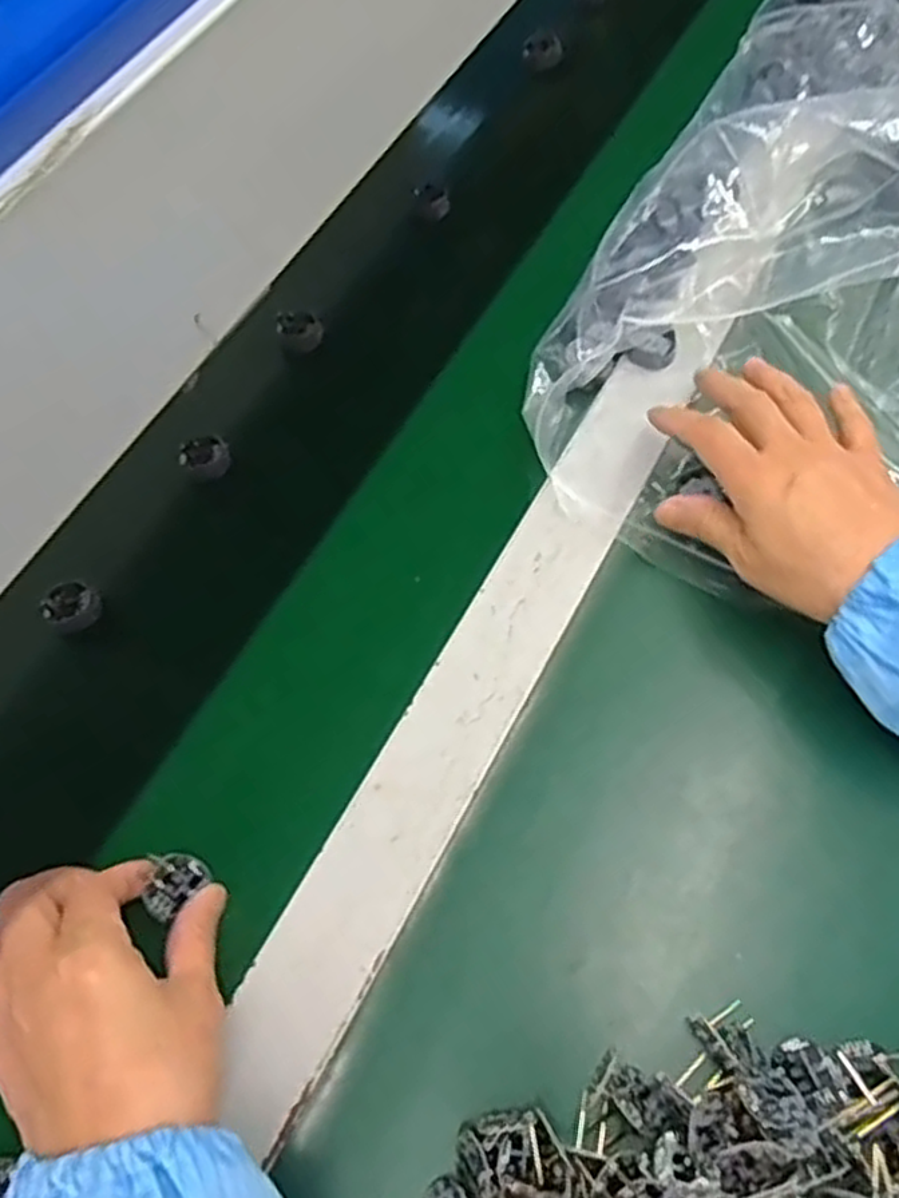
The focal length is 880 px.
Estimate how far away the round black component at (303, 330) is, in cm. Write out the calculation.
Endpoints: (276, 332), (325, 332)
True span: about 3.1 cm
Span in pixels = 325 - 276 = 49 px
Distance from the camera = focal length * true span / span in pixels = 880 * 3.1 / 49 = 55.7 cm
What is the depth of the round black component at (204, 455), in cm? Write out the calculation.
Endpoints: (178, 458), (231, 458)
True span: about 3.1 cm
Span in pixels = 231 - 178 = 53 px
Distance from the camera = focal length * true span / span in pixels = 880 * 3.1 / 53 = 51.5 cm
